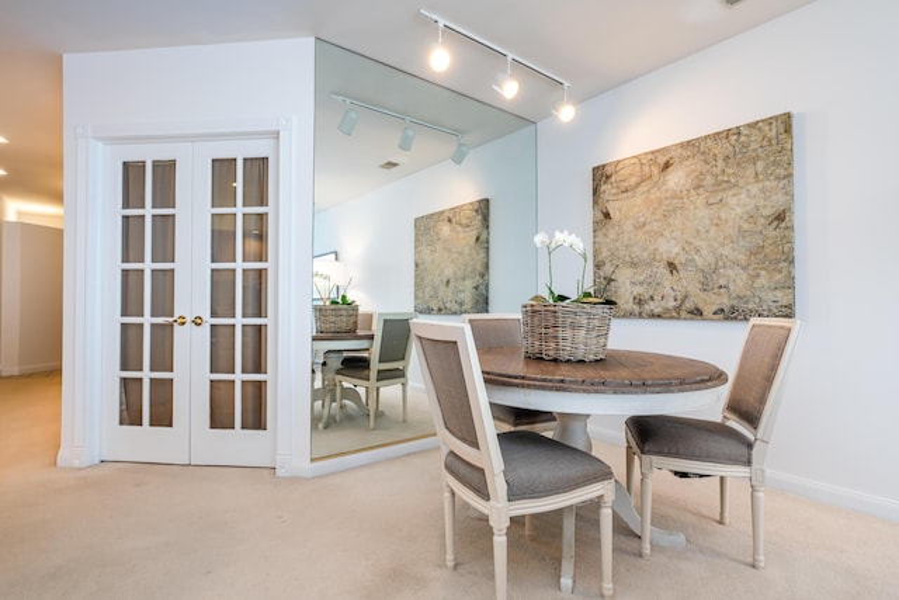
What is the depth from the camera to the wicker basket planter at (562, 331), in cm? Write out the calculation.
Opposite edges: (522, 331), (610, 333)
Physical size parallel to the image plane ≈ 34.1 cm
Size in the image = √((610 − 522)² + (333 − 331)²) = 88 px
Focal length ≈ 440 px
Depth = focal length × physical size / size in the image = 440 × 34.1 / 88 = 170.5 cm
